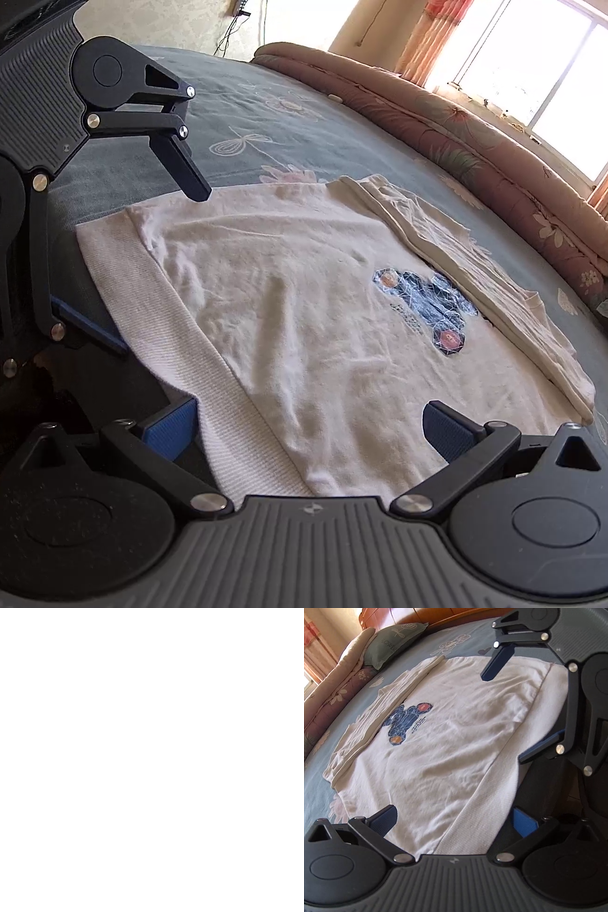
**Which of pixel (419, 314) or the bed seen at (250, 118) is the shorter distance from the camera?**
pixel (419, 314)

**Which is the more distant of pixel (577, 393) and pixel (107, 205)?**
pixel (577, 393)

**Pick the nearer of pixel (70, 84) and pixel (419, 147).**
pixel (70, 84)

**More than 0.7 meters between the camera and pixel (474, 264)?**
nope

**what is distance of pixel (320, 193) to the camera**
0.393 meters

